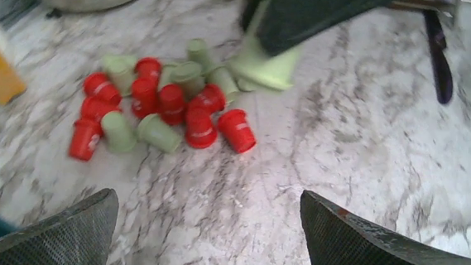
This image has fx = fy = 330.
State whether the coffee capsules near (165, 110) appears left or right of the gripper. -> left
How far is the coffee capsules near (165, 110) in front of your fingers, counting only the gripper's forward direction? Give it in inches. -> 7.8 inches
